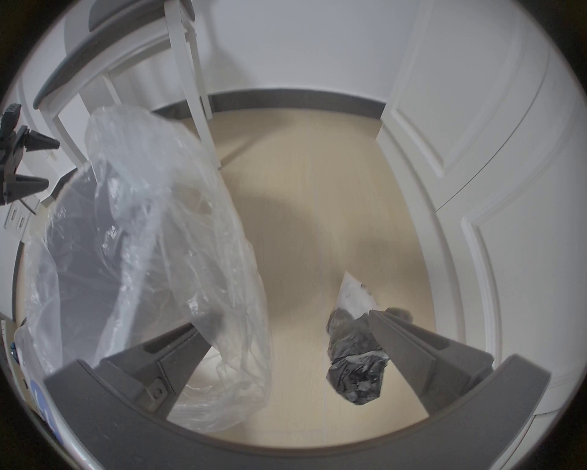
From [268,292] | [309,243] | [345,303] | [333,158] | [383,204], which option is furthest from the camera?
[333,158]

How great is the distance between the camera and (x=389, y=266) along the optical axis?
1.016ft

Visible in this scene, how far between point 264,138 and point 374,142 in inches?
15.70

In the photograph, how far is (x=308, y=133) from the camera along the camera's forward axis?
1.624 feet

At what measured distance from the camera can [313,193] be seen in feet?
1.24

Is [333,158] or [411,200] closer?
[411,200]

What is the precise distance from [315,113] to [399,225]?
22.49 inches

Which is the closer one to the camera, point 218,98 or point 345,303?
point 345,303

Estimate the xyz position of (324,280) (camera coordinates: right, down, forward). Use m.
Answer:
(0.056, 0.085, 0.293)

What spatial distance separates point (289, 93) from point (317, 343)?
82.0cm

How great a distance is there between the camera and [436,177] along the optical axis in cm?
25.8

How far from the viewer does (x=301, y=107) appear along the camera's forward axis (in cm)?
57.5

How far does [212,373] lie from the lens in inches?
8.09

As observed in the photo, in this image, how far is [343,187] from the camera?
39.4 centimetres

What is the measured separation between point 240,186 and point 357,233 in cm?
30.2

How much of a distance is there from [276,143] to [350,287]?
454 mm

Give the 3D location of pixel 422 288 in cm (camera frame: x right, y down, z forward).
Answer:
(28.8, 11.9, 28.9)

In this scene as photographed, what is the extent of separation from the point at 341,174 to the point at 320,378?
46.8 cm

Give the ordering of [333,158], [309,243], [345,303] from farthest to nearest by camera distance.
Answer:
1. [333,158]
2. [309,243]
3. [345,303]

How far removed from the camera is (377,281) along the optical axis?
0.968ft

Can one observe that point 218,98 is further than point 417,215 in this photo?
Yes

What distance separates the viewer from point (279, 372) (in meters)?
0.22

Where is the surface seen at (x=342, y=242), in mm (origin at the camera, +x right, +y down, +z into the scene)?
(101, 15, 328)
